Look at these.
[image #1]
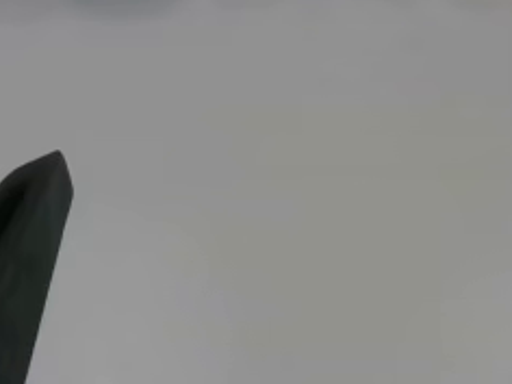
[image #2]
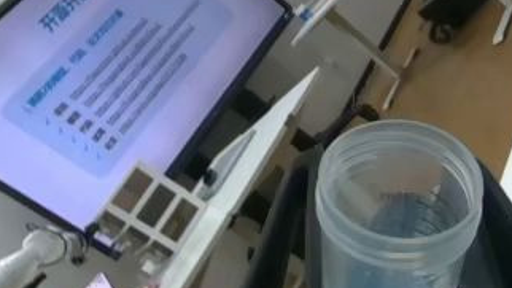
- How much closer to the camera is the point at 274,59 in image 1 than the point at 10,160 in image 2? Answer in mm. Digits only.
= 2237
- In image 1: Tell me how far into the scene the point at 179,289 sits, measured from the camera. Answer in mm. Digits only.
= 290
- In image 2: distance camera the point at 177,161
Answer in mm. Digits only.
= 2935
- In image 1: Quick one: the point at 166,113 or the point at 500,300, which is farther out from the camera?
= point at 166,113
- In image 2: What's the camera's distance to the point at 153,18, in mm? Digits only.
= 3088
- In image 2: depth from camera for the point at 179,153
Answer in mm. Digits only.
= 2953
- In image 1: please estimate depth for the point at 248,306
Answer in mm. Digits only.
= 282
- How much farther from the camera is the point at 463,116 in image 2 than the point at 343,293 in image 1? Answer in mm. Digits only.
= 1875
